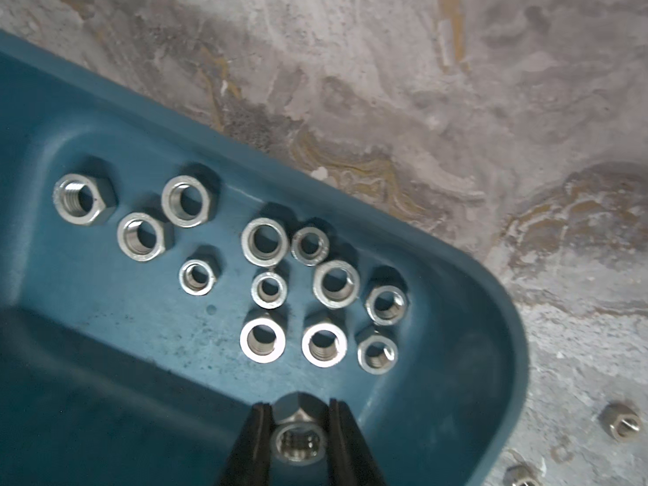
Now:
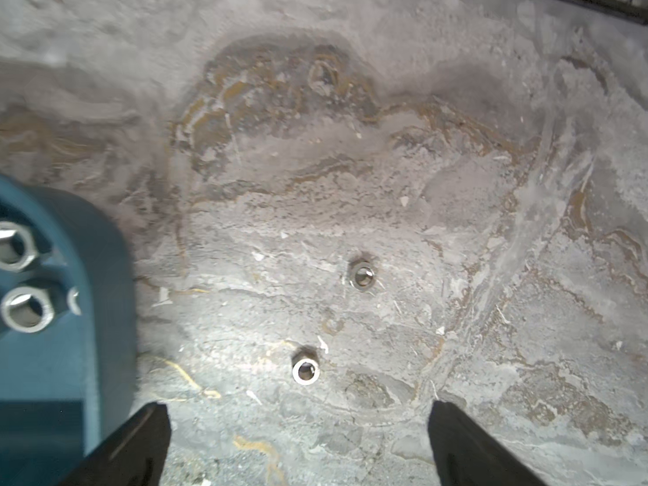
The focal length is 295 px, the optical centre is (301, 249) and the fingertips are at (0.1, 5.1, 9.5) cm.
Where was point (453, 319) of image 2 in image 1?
out of view
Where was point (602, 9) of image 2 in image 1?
out of view
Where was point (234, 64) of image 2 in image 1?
[596, 182]
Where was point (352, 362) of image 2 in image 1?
out of view
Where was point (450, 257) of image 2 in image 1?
out of view
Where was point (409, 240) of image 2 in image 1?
out of view
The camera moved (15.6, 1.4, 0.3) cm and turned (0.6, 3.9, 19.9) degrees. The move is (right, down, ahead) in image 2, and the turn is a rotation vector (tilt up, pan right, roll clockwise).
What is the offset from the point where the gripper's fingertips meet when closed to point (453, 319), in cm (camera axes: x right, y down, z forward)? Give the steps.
Match in image 1: out of view, so can't triangulate
Depth ≈ 19.6 cm
Right of the camera ≈ 10.1 cm
Down from the camera ≈ 4.3 cm
Offset = (right, down, depth) - fingertips = (10.1, 4.3, 19.6) - (0.1, 5.1, 9.5) = (10.0, -0.8, 10.1) cm
Would the fingertips close on that exact spot? no
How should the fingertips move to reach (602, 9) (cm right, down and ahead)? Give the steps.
Match in image 1: out of view, so can't triangulate
Depth ≈ 17.4 cm
Right of the camera ≈ 17.8 cm
Down from the camera ≈ -13.2 cm
Offset = (right, down, depth) - fingertips = (17.8, -13.2, 17.4) - (0.1, 5.1, 9.5) = (17.7, -18.3, 7.9) cm
Would the fingertips close on that exact spot? no
